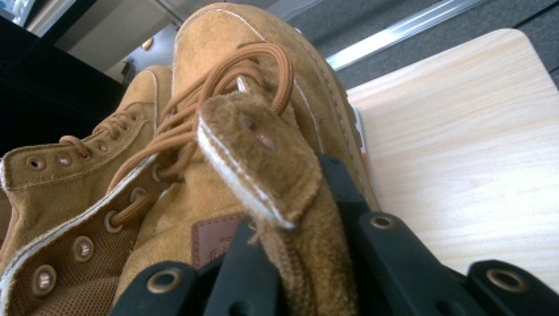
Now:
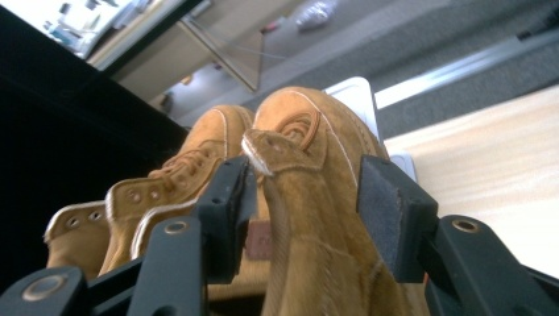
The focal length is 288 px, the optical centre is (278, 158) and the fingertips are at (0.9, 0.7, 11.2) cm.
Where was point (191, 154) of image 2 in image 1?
[116, 118]
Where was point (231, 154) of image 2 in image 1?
[161, 116]
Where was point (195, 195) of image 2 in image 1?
[117, 159]
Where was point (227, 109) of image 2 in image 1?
[158, 69]
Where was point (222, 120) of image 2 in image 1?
[153, 81]
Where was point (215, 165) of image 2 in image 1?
[143, 128]
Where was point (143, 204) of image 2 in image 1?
[47, 171]
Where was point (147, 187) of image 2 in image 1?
[52, 153]
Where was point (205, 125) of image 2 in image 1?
[135, 88]
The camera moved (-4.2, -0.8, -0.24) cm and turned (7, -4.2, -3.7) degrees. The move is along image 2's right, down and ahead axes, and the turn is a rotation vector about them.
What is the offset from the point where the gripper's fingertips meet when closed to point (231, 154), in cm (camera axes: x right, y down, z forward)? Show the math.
Match in image 1: (161, 116)
Lens distortion: small
With the camera's turn undone = (161, 116) rotated by (-7, 4.2, 3.7) degrees = (188, 146)
Parallax in x = 188 - 231 = -43 px
Pixels from centre = 188 - 278 = -90 px
Depth = (focal length * move right - pixels from centre * move ahead) / parallax = (288 * (-4.2) - (-90) * (-0.24)) / (-43) = (-1209.6 - 21.6) / (-43) = -1231.2 / (-43) = 28.6 cm
Right of the camera = (x - centre x) * depth / focal length = (231 - 278) * 28.6 / 288 = -4.7 cm
Down from the camera = (y - centre y) * depth / focal length = (154 - 158) * 28.6 / 288 = -0.4 cm
From the fingertips = (right, down, depth) - fingertips = (-4.7, -0.4, 28.6) - (0.9, 0.7, 11.2) = (-5.6, -1.1, 17.4) cm
Would the fingertips close on that exact spot? no
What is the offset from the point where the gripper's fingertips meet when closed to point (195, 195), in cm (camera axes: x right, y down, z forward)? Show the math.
Match in image 1: (117, 159)
Lens distortion: small
With the camera's turn undone = (117, 159) rotated by (-7, 4.2, 3.7) degrees = (142, 184)
Parallax in x = 142 - 195 = -53 px
Pixels from centre = 142 - 278 = -136 px
Depth = (focal length * move right - pixels from centre * move ahead) / parallax = (288 * (-4.2) - (-136) * (-0.24)) / (-53) = (-1209.6 - 32.64) / (-53) = -1242.24 / (-53) = 23.4 cm
Right of the camera = (x - centre x) * depth / focal length = (195 - 278) * 23.4 / 288 = -6.7 cm
Down from the camera = (y - centre y) * depth / focal length = (195 - 158) * 23.4 / 288 = 3.0 cm
From the fingertips = (right, down, depth) - fingertips = (-6.7, 3.0, 23.4) - (0.9, 0.7, 11.2) = (-7.6, 2.3, 12.2) cm
Would the fingertips close on that exact spot? no
